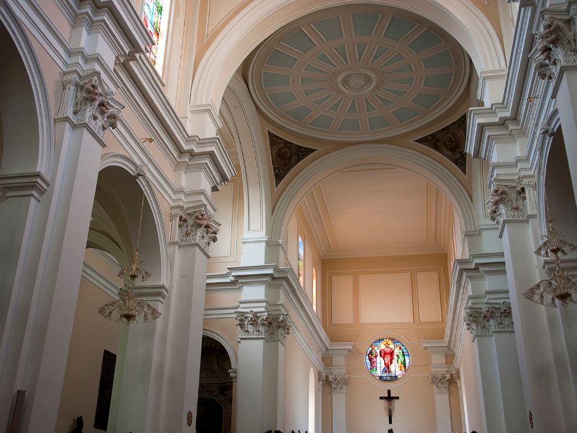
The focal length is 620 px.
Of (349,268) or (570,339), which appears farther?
(349,268)

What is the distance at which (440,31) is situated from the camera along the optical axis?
1112 centimetres

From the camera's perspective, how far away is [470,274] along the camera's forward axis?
1306 centimetres

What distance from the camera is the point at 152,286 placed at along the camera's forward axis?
8493 millimetres

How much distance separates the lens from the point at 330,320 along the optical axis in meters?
22.8

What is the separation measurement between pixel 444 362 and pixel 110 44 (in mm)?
17264

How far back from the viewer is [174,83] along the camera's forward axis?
9.63 m

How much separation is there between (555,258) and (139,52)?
17.1 ft

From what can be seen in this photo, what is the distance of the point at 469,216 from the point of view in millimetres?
13826

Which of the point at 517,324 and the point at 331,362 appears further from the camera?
the point at 331,362

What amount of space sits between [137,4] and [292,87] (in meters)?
5.10

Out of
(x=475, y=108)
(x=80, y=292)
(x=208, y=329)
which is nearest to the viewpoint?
(x=475, y=108)

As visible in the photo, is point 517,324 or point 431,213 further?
point 431,213

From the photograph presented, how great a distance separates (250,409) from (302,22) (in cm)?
753

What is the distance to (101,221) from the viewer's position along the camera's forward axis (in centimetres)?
1033

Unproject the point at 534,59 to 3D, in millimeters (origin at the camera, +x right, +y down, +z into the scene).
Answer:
(2559, -1634, 6481)

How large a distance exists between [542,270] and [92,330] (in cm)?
837

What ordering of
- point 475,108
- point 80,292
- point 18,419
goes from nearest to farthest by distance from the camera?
point 18,419
point 475,108
point 80,292

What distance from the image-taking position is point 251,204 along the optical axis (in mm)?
14442

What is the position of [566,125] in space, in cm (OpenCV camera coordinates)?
(244, -79, 545)

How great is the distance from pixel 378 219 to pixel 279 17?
11313mm

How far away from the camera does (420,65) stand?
12114mm

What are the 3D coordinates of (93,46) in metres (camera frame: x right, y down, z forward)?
(-2.08, -1.81, 6.65)
